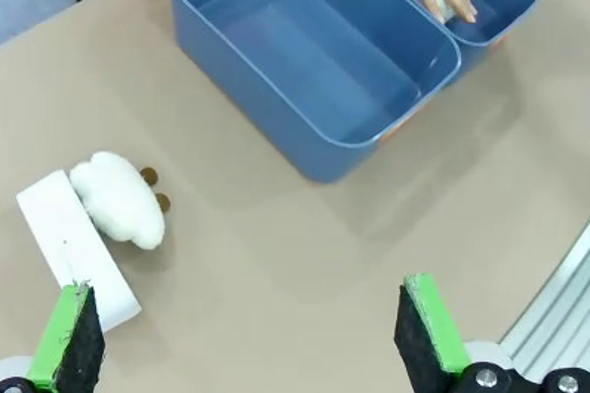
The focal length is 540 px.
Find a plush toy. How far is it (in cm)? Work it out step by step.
Position in the image: (117, 195)
Endpoints: (99, 153), (152, 247)
Apparent size = sqrt((152 - 99)^2 + (247 - 153)^2) = 108 px
Actual size ≈ 10.0 cm
Depth = focal length * actual size / apparent size = 540 * 10.0 / 108 = 50.0 cm
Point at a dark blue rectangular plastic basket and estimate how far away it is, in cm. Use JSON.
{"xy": [320, 52], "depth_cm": 61.1}
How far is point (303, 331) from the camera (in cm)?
46.7
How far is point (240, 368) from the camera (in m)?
0.445
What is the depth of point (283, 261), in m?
0.496
